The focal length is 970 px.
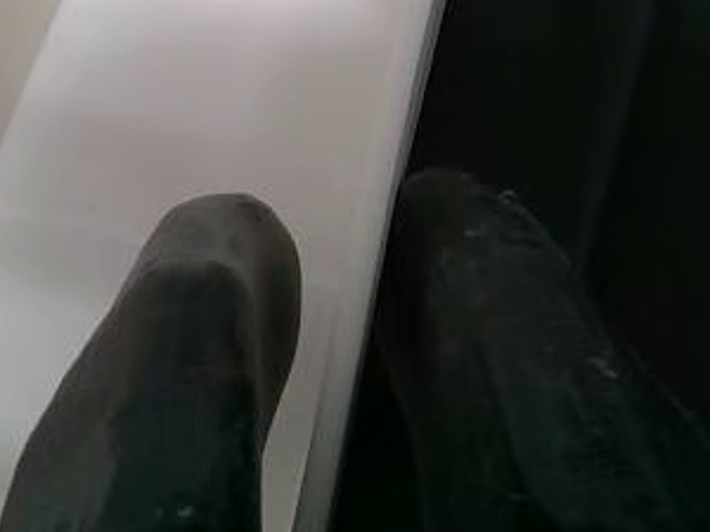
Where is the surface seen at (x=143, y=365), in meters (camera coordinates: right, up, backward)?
(-0.014, -0.007, -0.066)

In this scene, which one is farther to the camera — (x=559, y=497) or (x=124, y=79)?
(x=124, y=79)

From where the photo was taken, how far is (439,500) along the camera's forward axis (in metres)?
0.07

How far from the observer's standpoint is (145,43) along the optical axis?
14.3 cm

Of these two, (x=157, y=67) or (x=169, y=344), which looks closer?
(x=169, y=344)

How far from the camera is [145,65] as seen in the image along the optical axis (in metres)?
0.14

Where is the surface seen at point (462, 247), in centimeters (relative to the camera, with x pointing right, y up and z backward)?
(0.8, 0.2, -7.8)

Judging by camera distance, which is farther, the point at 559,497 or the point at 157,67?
the point at 157,67

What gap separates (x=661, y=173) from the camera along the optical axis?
12.4 cm

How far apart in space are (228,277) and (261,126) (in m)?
0.07

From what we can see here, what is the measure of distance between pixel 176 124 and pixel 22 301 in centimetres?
3.3

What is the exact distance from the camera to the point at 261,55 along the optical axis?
140 millimetres

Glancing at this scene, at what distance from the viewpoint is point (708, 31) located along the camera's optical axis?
131 millimetres

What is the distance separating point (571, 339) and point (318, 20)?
85mm

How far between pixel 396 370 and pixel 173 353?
24mm

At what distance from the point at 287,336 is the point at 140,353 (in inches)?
0.72

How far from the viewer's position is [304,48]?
0.455ft

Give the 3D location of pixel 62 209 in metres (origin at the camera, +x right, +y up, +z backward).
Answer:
(-0.042, 0.008, -0.135)

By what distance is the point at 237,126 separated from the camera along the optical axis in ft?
0.45

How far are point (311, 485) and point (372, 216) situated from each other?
0.077ft

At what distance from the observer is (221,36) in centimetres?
14.2
